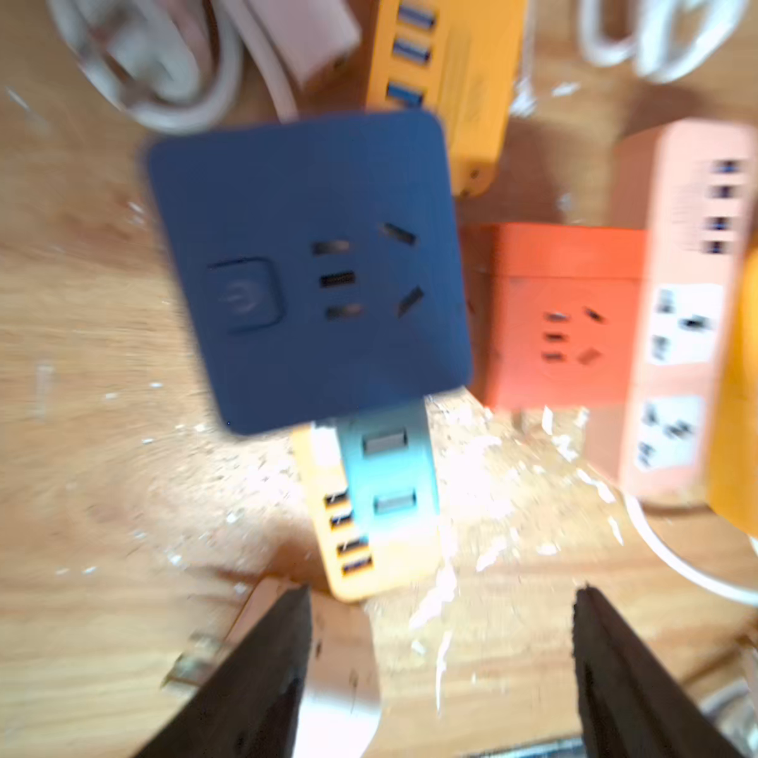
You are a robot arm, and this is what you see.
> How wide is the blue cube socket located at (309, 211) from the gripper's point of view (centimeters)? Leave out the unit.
5.8
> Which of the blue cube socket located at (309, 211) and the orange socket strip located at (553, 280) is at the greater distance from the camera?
orange socket strip
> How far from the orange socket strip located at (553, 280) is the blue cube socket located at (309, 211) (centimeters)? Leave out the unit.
9.0
